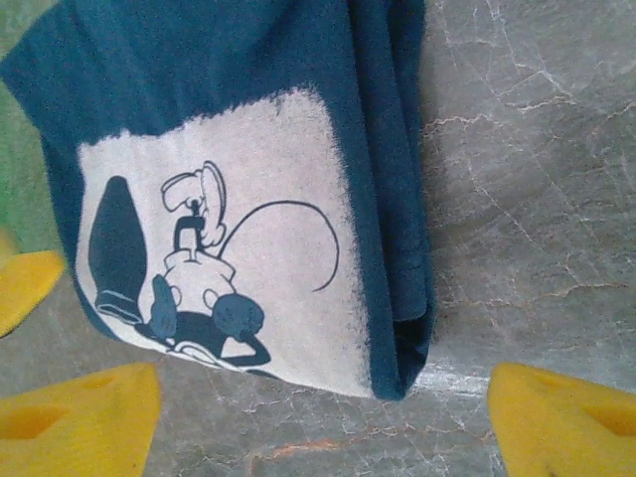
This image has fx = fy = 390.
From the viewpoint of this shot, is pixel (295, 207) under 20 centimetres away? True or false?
true

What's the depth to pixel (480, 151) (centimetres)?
13.7

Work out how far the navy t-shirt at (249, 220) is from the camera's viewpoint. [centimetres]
14.5

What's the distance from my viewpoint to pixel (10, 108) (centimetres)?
32.9

